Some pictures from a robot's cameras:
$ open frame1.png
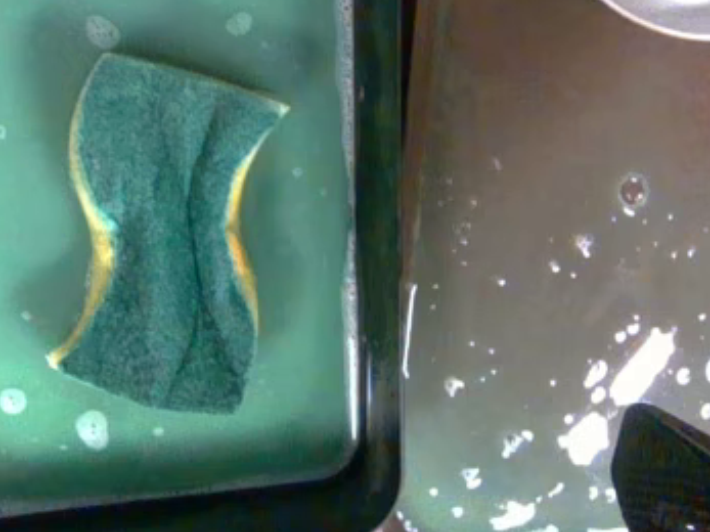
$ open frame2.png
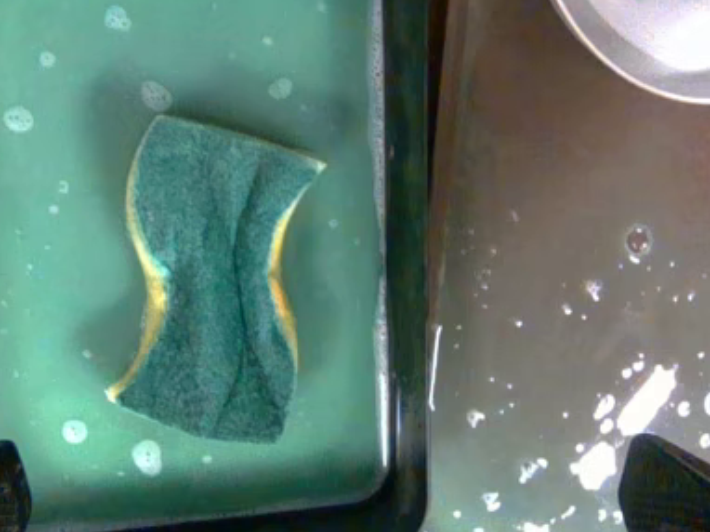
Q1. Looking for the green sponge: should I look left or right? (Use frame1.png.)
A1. Left.

